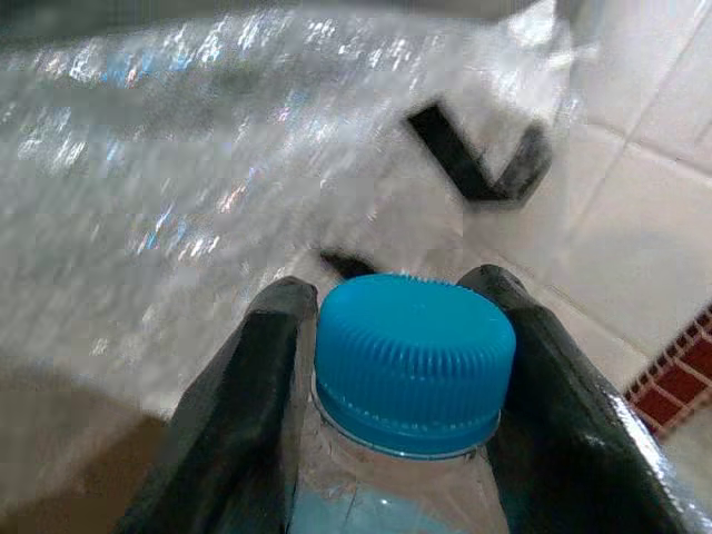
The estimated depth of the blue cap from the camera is 6.1 cm.
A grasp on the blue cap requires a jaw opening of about 2.9 cm.
